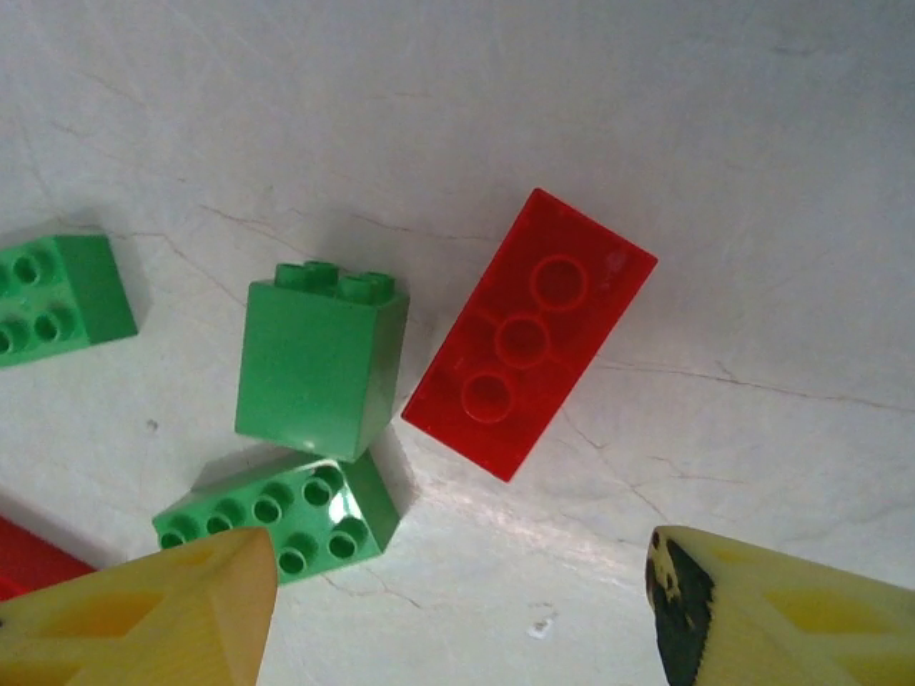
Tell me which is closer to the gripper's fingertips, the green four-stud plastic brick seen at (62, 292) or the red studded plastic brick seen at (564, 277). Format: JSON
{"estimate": "red studded plastic brick"}

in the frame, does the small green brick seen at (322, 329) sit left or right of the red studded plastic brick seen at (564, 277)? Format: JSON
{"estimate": "left"}

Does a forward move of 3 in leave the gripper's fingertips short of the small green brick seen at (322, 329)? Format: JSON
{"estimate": false}

